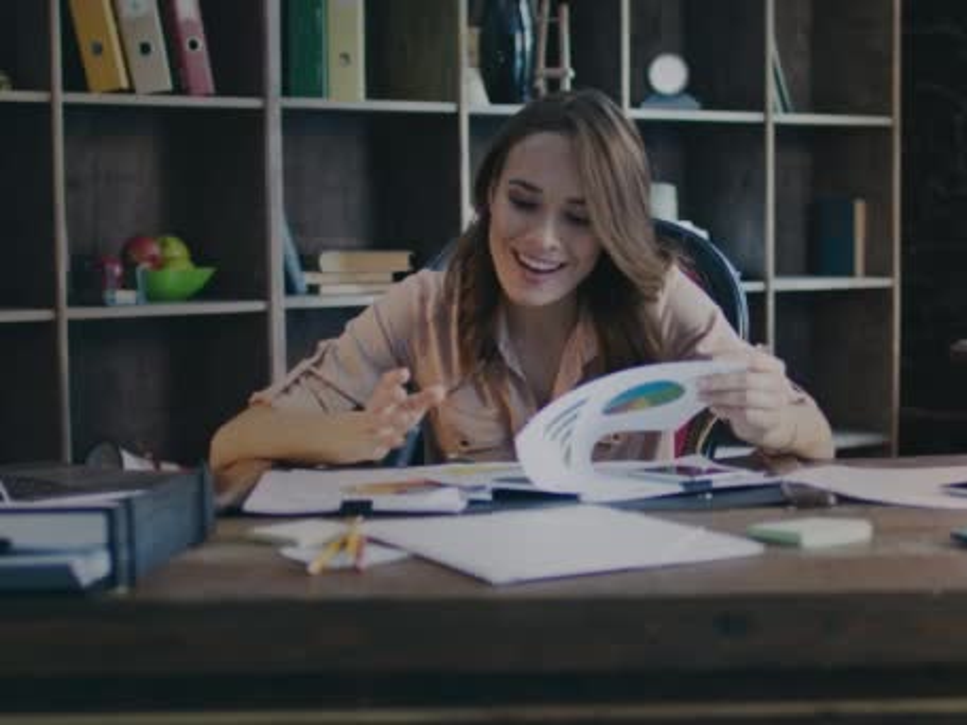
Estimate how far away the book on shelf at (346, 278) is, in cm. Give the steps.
Edge pixels: (307, 277), (395, 277)
Physical span across the view ~ 20.0 cm
Span in pixels = 395 - 307 = 88 px
Focal length ~ 1740 px
Distance from the camera = focal length * physical span / span in pixels = 1740 * 20.0 / 88 = 395.5 cm
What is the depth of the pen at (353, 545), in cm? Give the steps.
Edge pixels: (354, 516), (354, 567)
Physical span across the view ~ 4.4 cm
Span in pixels = 567 - 516 = 51 px
Distance from the camera = focal length * physical span / span in pixels = 1740 * 4.4 / 51 = 150.1 cm
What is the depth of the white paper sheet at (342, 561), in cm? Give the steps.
Edge pixels: (284, 557), (409, 553)
Physical span across the view ~ 10.9 cm
Span in pixels = sqrt((409 - 284)**2 + (557 - 553)**2) = 125 px
Distance from the camera = focal length * physical span / span in pixels = 1740 * 10.9 / 125 = 151.7 cm
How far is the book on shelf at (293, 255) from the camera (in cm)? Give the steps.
Edge pixels: (284, 216), (299, 295)
Physical span across the view ~ 17.6 cm
Span in pixels = sqrt((299 - 284)**2 + (295 - 216)**2) = 80 px
Distance from the camera = focal length * physical span / span in pixels = 1740 * 17.6 / 80 = 382.8 cm
